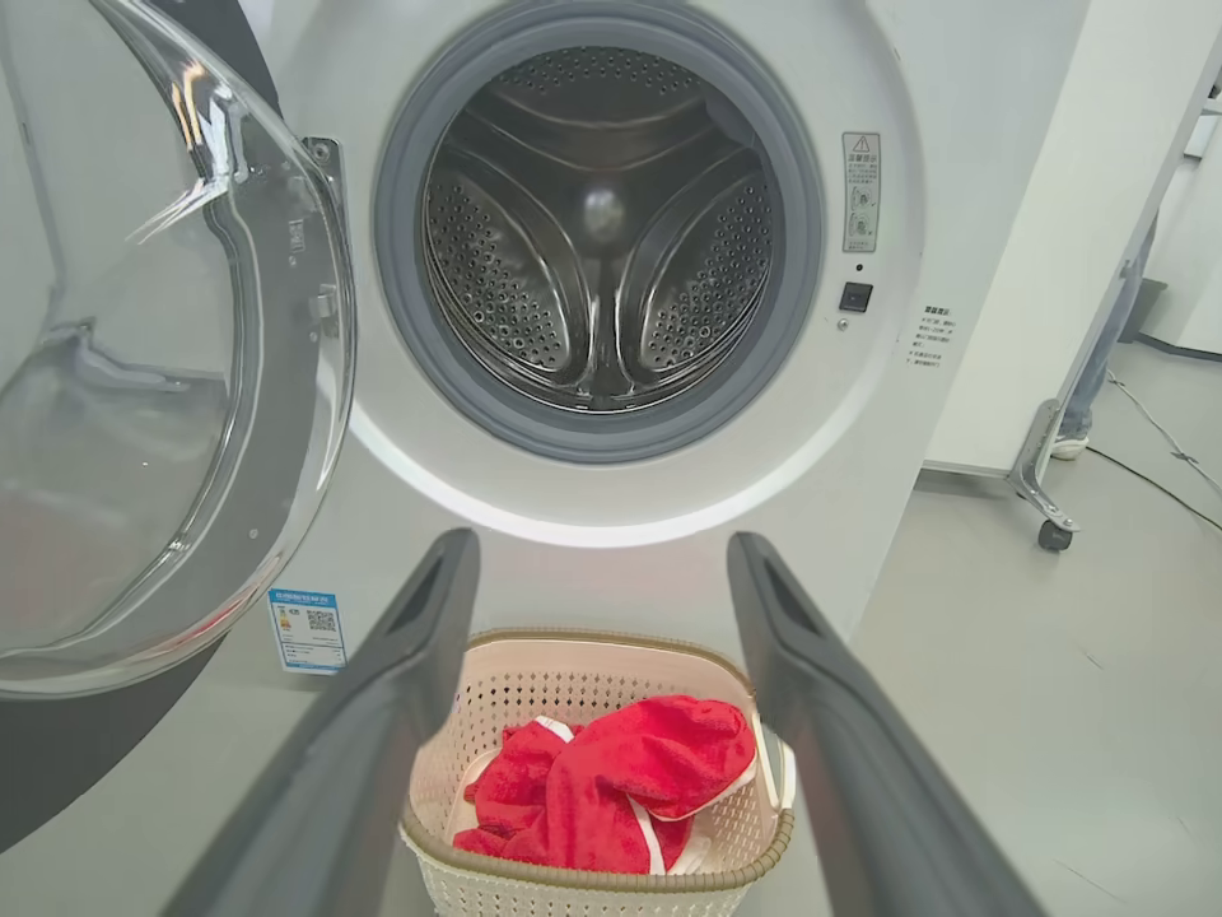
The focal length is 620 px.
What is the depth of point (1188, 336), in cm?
270.5
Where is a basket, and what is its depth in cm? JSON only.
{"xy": [565, 676], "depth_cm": 58.0}
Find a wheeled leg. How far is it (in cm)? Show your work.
Pixel: (1057, 530)
Edges: (1031, 426), (1050, 551)
Size in the image = sqrt((1050 - 1031)^2 + (551 - 426)^2) = 126 px
Actual size ≈ 23.9 cm
Distance = focal length * actual size / size in the image = 620 * 23.9 / 126 = 117.6 cm
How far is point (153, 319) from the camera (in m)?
0.266
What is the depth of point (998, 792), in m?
0.643
